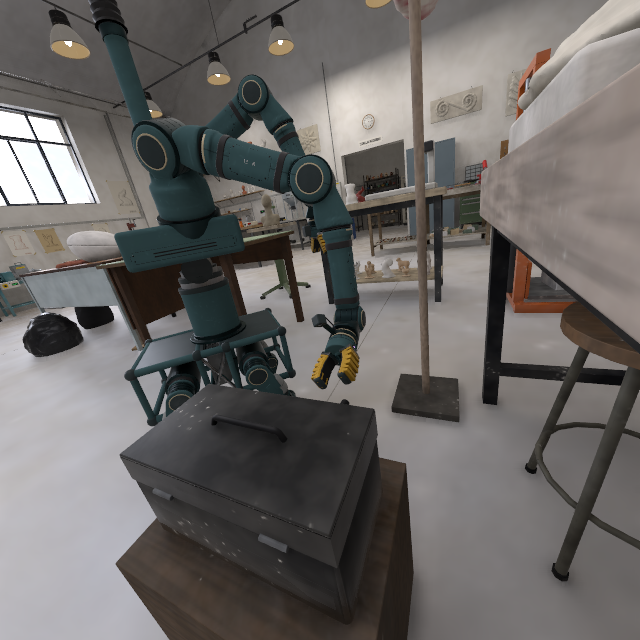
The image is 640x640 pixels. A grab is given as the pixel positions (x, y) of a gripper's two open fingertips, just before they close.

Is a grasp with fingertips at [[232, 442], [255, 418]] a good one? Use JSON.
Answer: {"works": true}

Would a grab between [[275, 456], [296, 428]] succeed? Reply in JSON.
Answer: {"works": false, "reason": "slips"}

